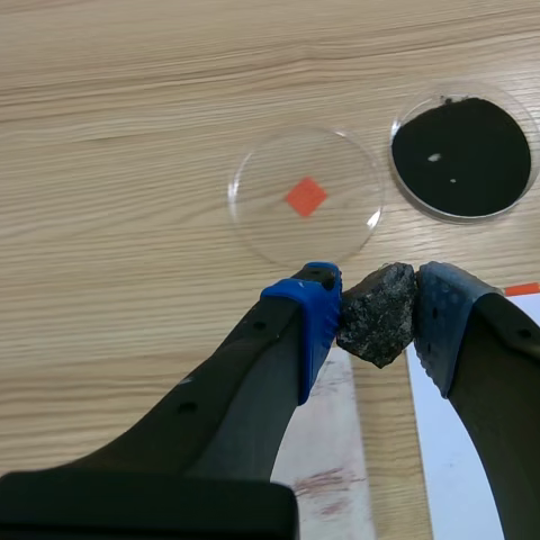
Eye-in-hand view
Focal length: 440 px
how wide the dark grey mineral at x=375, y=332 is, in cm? About 2 centimeters across.
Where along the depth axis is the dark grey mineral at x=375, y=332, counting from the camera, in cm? Around 13 centimeters.
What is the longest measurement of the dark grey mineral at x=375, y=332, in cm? Around 3 centimeters, longest side.
